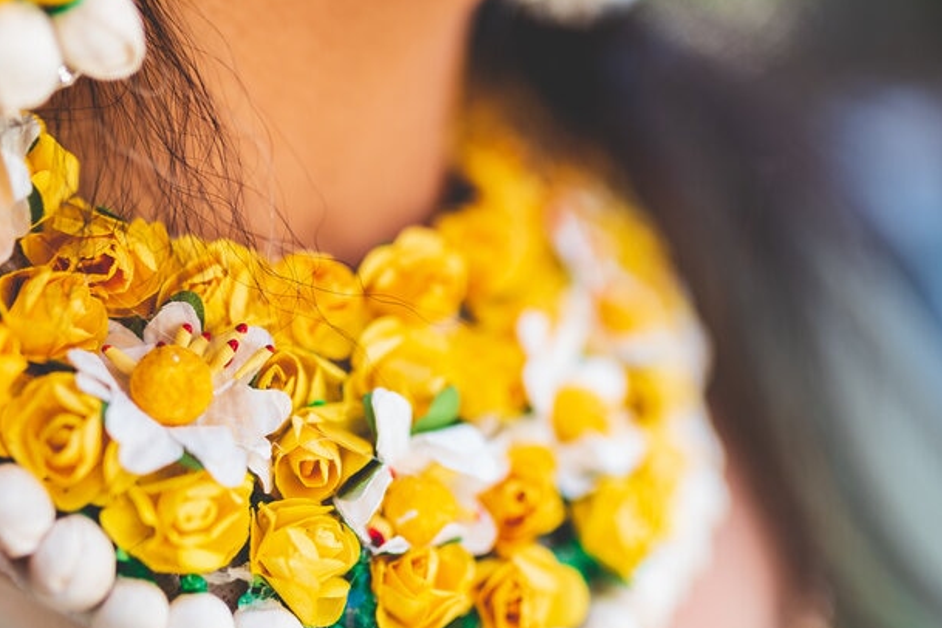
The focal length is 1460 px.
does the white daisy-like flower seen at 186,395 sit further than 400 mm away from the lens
no

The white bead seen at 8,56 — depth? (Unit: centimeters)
approx. 17.2 cm

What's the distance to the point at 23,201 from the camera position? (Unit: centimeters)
approx. 19.7 cm

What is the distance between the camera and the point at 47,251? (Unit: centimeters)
approx. 20.2 cm

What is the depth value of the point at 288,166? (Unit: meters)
approx. 0.238 m

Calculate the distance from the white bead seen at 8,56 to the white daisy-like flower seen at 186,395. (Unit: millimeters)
approx. 49 mm

